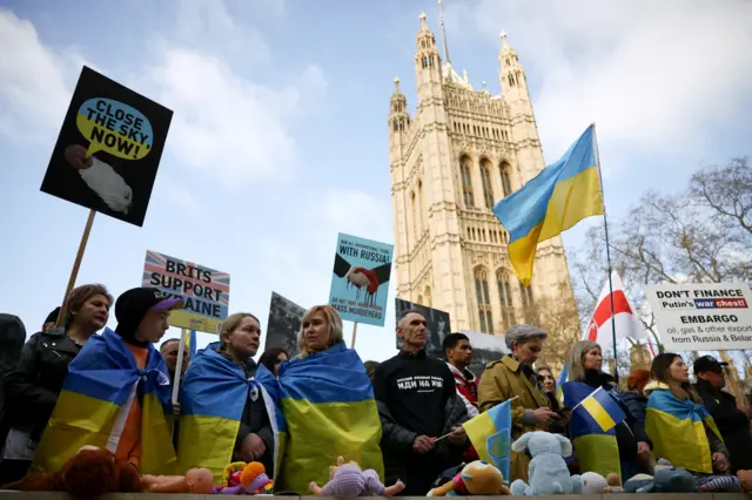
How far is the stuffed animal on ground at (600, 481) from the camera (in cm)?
273.0
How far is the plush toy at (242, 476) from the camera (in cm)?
239.3
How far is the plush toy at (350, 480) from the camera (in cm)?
216.0
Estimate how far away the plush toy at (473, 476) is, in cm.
229.7
